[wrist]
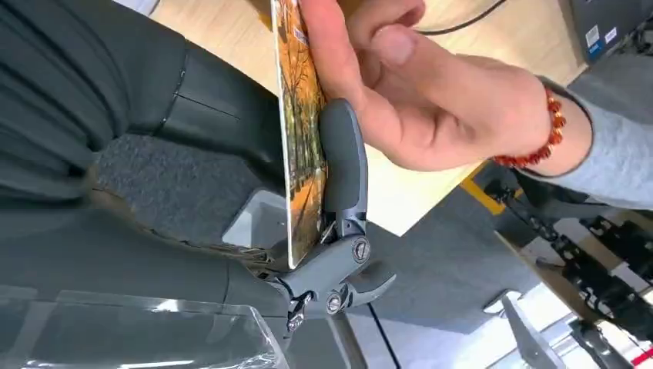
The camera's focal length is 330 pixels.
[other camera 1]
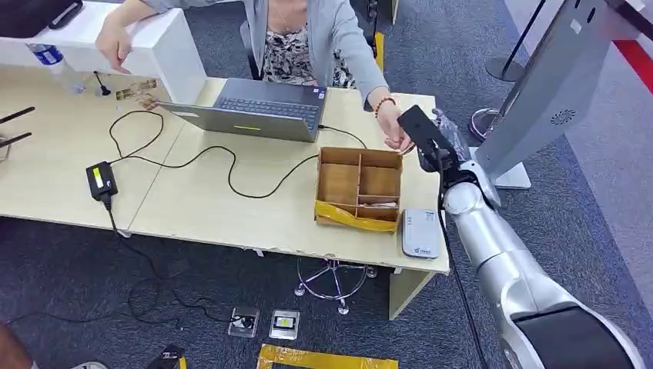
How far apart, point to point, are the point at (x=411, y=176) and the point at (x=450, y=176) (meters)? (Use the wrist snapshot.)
Roughly 0.079 m.
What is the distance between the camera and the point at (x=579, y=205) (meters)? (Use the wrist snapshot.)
Its depth is about 0.958 m.
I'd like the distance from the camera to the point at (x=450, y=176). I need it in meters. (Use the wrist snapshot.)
The point at (x=450, y=176) sits about 0.534 m away.
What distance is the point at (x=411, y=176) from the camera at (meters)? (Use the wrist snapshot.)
About 0.501 m from the camera.
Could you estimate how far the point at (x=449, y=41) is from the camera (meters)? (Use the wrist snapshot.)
Roughly 0.457 m from the viewpoint.
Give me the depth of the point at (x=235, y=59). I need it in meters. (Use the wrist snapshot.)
The point at (x=235, y=59) sits about 0.309 m away.
